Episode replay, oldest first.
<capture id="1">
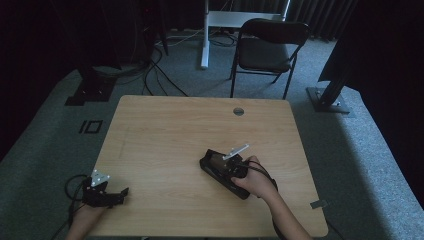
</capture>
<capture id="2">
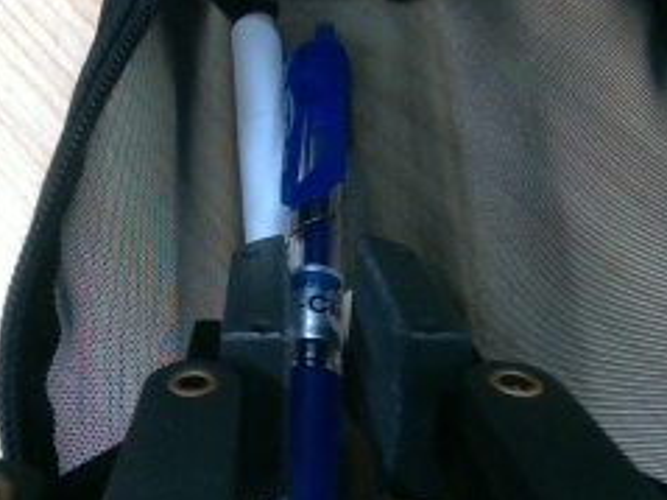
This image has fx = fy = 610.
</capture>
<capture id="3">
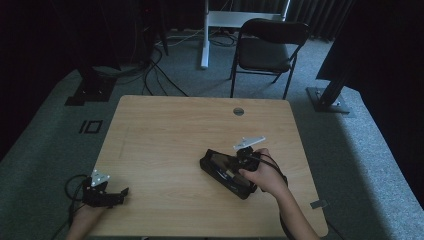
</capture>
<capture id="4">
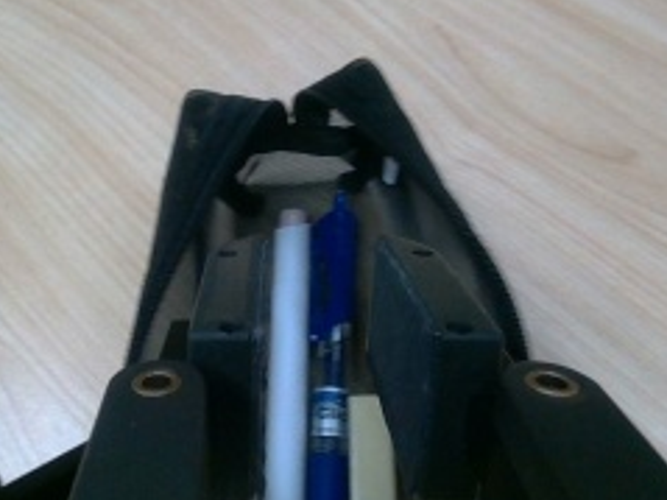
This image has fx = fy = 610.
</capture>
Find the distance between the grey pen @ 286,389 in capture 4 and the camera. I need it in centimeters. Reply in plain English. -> I'd say 18.7 centimetres.
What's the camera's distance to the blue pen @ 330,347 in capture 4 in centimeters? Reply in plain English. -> About 19.9 centimetres.
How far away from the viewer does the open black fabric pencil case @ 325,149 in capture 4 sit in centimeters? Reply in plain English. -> Estimated at 21.6 centimetres.
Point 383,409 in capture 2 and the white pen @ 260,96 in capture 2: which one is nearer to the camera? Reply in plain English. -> The nearer one is point 383,409 in capture 2.
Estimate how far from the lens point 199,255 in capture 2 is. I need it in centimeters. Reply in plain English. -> Around 14.0 centimetres.
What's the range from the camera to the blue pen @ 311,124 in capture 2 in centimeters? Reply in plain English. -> It's 12.8 centimetres away.
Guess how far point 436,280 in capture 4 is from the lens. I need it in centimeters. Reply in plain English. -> The camera is 9.1 centimetres from point 436,280 in capture 4.
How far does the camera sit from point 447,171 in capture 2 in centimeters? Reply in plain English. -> Its depth is about 15.5 centimetres.
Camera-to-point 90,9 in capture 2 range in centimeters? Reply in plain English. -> Maybe 16.4 centimetres.
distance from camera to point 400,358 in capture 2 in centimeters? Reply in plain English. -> About 7.7 centimetres.
